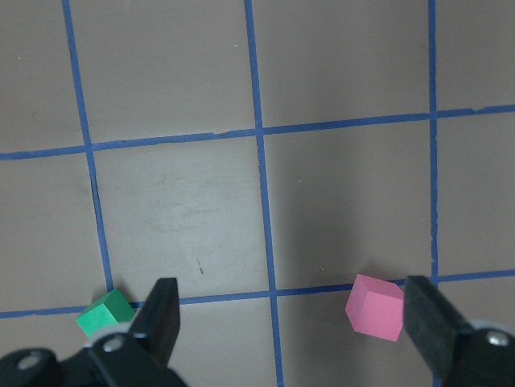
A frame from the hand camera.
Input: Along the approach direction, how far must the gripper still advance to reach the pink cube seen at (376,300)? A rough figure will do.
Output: approximately 31 cm
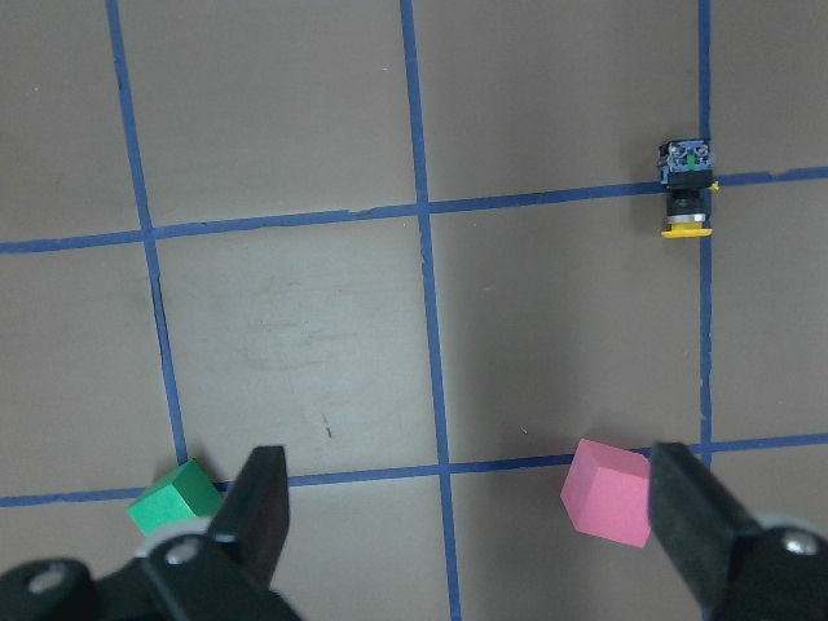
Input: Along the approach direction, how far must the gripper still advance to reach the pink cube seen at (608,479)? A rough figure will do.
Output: approximately 30 cm
